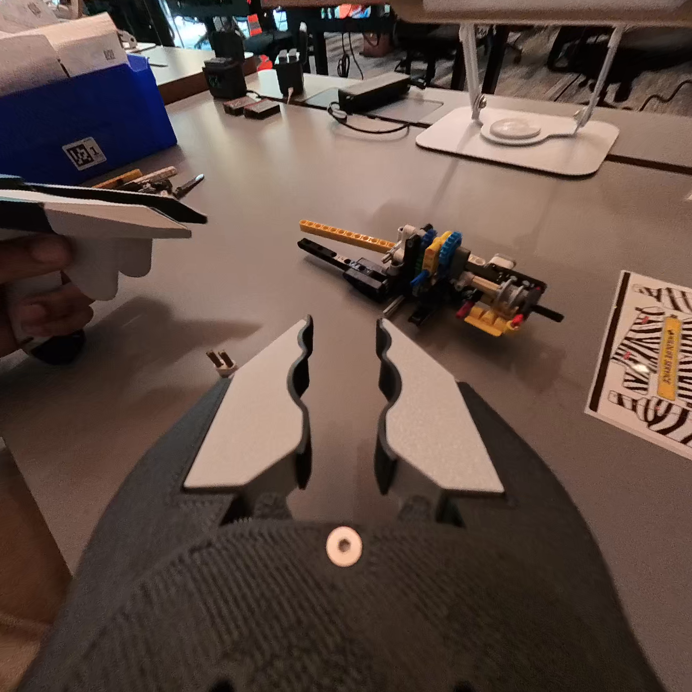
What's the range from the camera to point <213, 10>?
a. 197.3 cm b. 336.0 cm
a
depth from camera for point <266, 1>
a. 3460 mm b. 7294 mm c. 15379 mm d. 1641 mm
d
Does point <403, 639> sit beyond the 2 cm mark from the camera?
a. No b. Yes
b
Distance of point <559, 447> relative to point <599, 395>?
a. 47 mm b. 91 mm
a
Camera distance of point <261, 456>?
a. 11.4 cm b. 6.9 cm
b
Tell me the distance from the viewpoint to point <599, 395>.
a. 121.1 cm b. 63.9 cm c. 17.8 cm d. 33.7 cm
c
